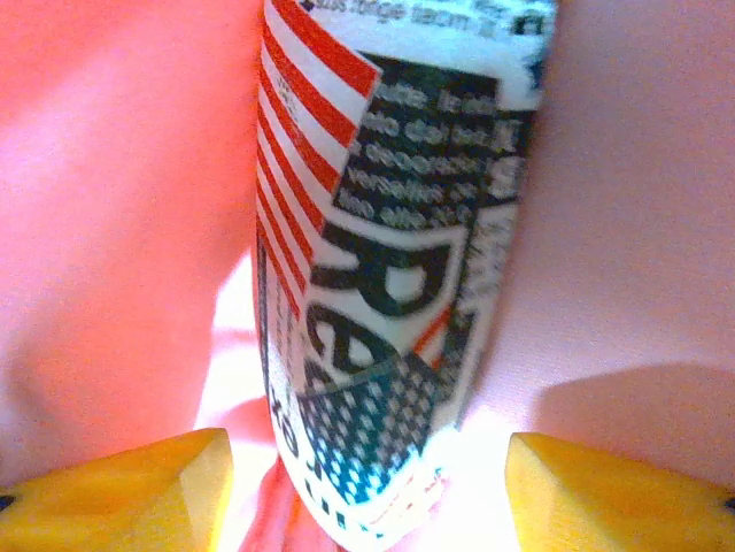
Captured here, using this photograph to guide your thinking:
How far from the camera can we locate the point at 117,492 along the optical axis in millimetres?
66

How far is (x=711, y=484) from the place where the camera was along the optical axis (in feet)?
0.23

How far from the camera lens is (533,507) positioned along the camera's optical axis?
0.08 m

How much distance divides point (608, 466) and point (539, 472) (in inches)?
0.43

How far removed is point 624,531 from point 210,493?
0.07 meters

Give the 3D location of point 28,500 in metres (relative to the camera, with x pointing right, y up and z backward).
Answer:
(-0.048, -0.031, -0.064)

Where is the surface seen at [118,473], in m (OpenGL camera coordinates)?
(-0.040, -0.031, -0.072)

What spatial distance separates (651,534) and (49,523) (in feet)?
0.26

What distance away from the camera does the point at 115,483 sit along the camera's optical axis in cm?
7.0

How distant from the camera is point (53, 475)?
0.07 m

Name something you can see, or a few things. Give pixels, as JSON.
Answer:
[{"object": "bag", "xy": [115, 230]}]

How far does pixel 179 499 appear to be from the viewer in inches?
2.79

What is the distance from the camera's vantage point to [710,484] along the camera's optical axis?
0.07 meters

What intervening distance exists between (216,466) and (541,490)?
59 millimetres

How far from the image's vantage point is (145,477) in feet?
0.23
